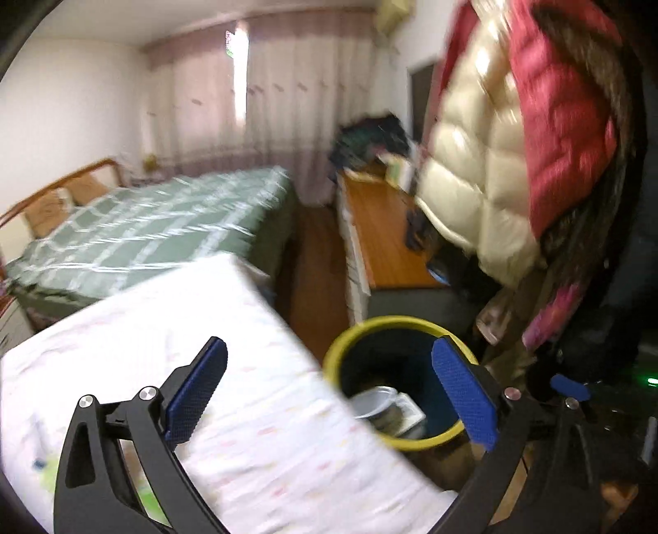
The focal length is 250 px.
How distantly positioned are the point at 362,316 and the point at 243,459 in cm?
64.1

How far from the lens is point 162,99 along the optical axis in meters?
2.129

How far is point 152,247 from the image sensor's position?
918mm

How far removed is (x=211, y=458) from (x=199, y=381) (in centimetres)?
18.4

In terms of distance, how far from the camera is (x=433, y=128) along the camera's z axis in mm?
547

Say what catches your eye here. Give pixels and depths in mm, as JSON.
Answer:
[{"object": "white dotted tablecloth", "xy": [247, 370], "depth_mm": 273}, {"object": "green quilted bed", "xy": [144, 230], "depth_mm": 1092}, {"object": "white plastic bowl", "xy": [376, 403], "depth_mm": 380}, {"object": "printed white packet", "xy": [409, 411], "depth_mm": 378}]

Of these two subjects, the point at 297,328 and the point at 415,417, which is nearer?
the point at 415,417

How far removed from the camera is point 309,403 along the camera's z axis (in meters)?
0.241

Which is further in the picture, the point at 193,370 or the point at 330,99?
the point at 330,99

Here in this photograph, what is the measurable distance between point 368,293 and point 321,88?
2616mm

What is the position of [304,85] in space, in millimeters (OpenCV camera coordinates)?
(-248, -2067, 2250)

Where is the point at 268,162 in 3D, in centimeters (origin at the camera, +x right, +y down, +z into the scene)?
(-67.4, -126.5, 269.0)

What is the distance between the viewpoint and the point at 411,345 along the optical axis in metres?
0.421

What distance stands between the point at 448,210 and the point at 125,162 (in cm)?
344.6

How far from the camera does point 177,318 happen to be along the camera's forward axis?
1.096ft

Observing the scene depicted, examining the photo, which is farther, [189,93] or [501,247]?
[189,93]

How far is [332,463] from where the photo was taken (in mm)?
184

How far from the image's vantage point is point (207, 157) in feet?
8.532
